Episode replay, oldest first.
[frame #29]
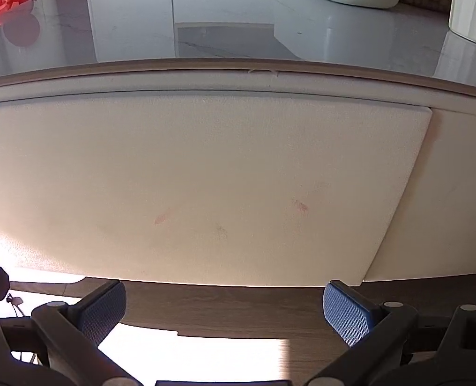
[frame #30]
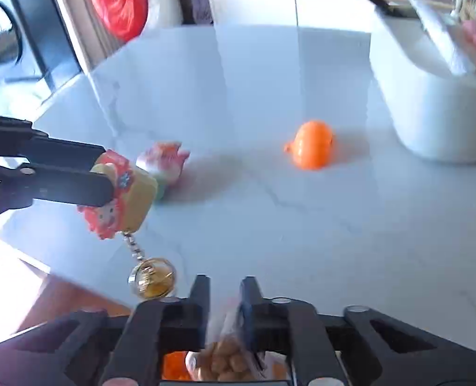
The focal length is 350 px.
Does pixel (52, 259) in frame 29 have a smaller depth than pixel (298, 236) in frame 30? no
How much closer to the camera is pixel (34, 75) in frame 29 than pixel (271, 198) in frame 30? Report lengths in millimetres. 96
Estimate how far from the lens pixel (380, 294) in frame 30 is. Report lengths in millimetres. 228
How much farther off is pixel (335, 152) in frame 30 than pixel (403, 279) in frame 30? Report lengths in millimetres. 101
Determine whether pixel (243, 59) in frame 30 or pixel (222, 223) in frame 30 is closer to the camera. pixel (222, 223) in frame 30
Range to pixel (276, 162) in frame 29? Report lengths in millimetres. 260
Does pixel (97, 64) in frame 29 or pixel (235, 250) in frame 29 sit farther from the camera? pixel (235, 250) in frame 29
